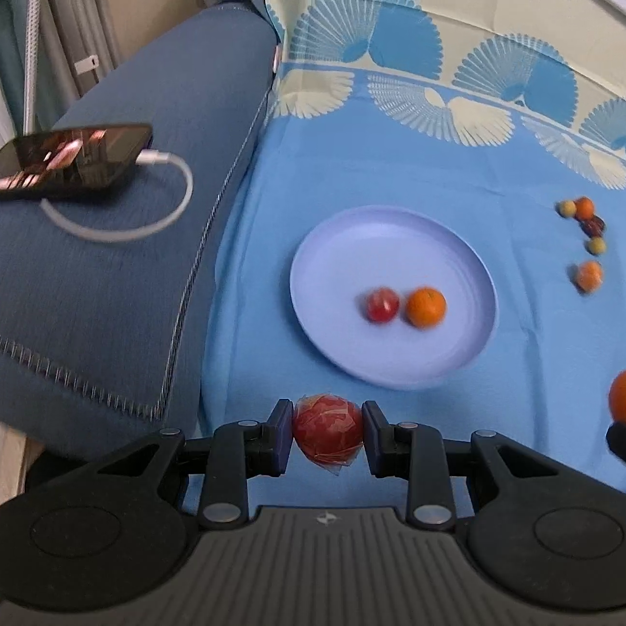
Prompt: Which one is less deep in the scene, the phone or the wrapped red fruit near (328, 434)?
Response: the wrapped red fruit

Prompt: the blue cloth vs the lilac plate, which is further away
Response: the blue cloth

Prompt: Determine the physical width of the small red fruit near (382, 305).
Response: approximately 3.4 centimetres

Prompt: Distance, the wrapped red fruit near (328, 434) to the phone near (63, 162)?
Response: approximately 25.1 centimetres

